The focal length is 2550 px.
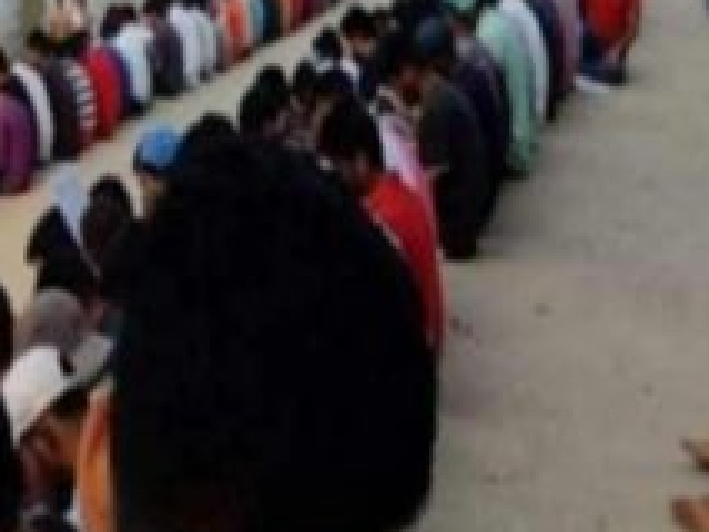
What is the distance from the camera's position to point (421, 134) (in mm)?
9883

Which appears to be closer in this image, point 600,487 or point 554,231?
point 600,487

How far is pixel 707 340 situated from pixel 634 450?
1541 millimetres

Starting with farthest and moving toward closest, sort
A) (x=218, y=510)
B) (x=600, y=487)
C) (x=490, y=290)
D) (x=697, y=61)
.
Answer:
(x=697, y=61) > (x=490, y=290) > (x=600, y=487) > (x=218, y=510)

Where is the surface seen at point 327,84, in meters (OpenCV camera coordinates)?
(-0.11, -0.72, 10.15)

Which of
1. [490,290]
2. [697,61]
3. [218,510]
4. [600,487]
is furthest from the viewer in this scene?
[697,61]

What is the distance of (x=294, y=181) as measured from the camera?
6.75 ft

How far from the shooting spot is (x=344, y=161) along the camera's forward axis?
23.6ft

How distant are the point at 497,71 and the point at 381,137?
149 inches

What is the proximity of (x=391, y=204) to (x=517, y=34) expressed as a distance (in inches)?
193

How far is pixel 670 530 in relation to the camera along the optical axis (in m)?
7.04

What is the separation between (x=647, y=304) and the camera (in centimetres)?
981

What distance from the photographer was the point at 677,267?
10.5m

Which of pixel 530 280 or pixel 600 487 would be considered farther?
pixel 530 280

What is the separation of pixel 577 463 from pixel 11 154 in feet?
25.1

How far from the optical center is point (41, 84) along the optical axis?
15.4 metres

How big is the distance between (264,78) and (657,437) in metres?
3.06

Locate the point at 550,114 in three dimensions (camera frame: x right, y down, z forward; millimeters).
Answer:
(1074, -834, 14248)

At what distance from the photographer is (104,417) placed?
78.4 inches

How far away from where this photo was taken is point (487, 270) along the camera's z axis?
405 inches

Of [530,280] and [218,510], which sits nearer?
[218,510]

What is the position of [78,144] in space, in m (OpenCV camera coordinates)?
(-1.75, -0.77, 16.14)

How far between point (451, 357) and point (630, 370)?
607mm
